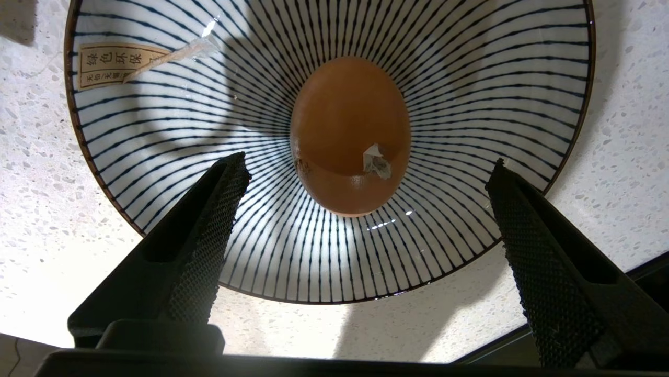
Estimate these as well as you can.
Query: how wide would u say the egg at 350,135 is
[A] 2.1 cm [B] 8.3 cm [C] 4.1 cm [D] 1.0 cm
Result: C
